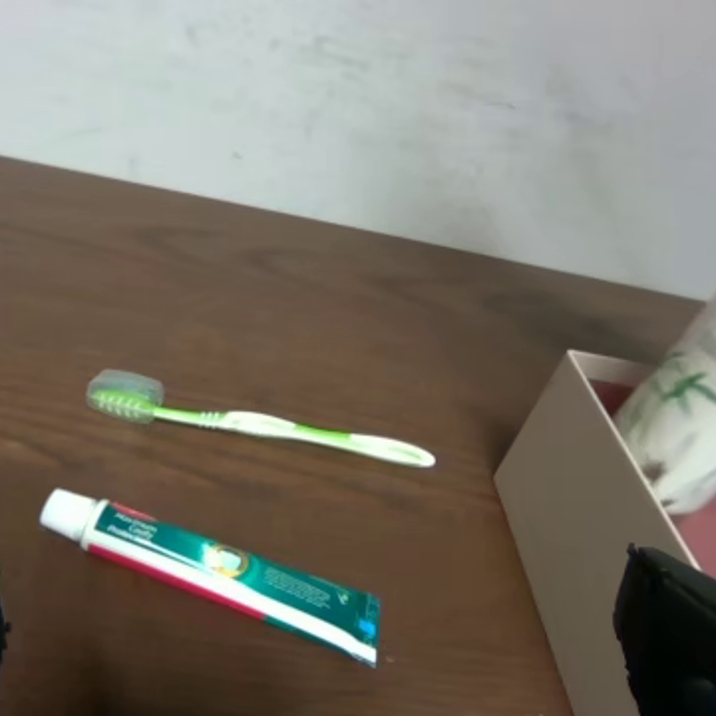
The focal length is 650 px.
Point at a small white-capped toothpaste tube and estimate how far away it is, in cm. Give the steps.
Position in the image: (329, 613)
Opposite edges: (48, 500), (377, 632)
Size in the image = √((377 − 48)² + (632 − 500)²) = 354 px
Physical size ≈ 14.4 cm
Depth = focal length × physical size ÷ size in the image = 650 × 14.4 ÷ 354 = 26.4 cm
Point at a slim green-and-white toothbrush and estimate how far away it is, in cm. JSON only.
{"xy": [126, 394], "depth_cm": 33.3}
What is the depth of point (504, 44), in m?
0.519
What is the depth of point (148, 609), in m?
0.254
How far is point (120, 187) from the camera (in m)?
0.560
